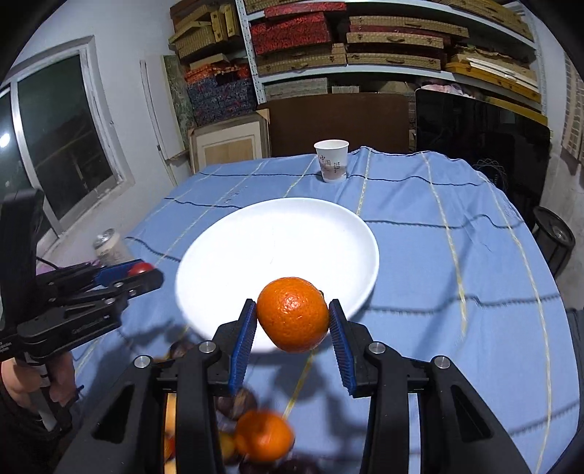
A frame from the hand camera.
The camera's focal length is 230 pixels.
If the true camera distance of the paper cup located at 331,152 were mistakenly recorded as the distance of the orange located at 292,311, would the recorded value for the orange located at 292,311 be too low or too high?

Too high

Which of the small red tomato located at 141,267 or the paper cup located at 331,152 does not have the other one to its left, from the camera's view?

The small red tomato

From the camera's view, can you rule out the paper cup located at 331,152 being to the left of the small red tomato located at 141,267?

Yes

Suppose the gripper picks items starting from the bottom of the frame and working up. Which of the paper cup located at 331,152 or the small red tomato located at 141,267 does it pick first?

The small red tomato

